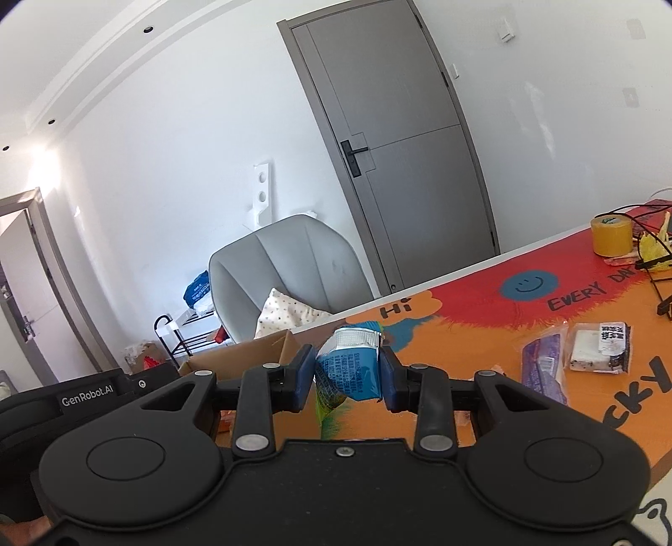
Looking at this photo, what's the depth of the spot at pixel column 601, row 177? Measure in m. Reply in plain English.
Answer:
The distance between the lens and the spot at pixel column 601, row 177 is 0.70 m.
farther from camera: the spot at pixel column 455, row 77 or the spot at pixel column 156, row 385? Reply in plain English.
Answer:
Of the spot at pixel column 455, row 77 and the spot at pixel column 156, row 385, the more distant from the viewpoint is the spot at pixel column 455, row 77.
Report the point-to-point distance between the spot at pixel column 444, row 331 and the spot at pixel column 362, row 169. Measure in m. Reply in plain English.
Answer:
The vector from the spot at pixel column 444, row 331 to the spot at pixel column 362, row 169 has a length of 1.55 m.
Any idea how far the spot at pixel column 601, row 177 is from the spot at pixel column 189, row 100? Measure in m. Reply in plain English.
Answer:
The actual distance between the spot at pixel column 601, row 177 and the spot at pixel column 189, row 100 is close to 2.20 m.
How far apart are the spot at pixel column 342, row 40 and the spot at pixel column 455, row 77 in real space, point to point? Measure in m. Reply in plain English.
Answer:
The Euclidean distance from the spot at pixel column 342, row 40 to the spot at pixel column 455, row 77 measures 0.71 m.
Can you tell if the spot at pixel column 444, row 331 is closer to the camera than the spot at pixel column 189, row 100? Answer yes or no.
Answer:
Yes
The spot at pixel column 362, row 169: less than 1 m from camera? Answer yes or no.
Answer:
No
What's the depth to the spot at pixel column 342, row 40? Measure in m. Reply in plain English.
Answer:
From where the picture was taken, the spot at pixel column 342, row 40 is about 1.50 m away.
